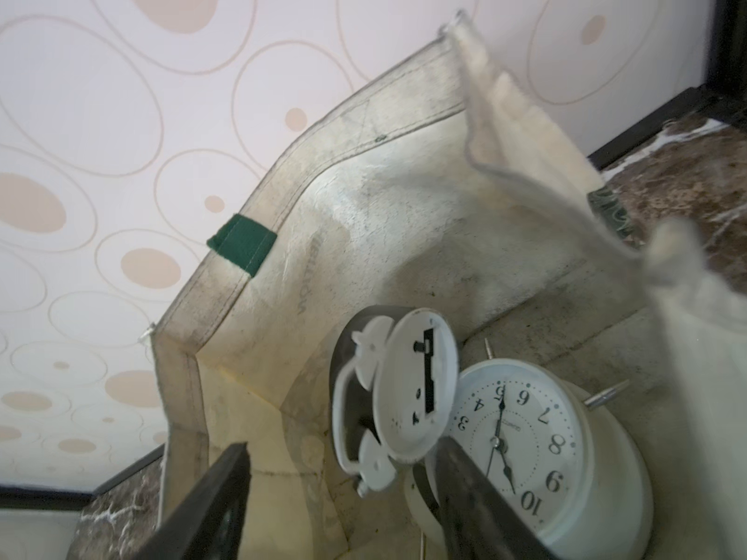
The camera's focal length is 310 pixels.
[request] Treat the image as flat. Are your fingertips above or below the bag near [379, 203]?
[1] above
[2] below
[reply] [2] below
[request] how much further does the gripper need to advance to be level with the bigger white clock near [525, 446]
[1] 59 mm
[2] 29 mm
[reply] [1] 59 mm
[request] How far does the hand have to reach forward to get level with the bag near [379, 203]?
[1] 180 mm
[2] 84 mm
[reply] [1] 180 mm
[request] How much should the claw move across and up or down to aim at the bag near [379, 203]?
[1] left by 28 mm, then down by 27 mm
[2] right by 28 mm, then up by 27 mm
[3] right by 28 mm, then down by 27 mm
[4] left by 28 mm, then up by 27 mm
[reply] [2] right by 28 mm, then up by 27 mm
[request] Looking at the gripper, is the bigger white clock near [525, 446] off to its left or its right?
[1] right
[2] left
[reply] [1] right
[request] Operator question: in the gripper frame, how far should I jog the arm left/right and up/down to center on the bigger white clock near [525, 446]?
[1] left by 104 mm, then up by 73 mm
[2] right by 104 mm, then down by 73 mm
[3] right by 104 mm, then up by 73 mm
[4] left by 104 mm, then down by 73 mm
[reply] [2] right by 104 mm, then down by 73 mm
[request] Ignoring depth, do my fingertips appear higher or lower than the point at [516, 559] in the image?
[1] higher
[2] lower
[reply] [1] higher
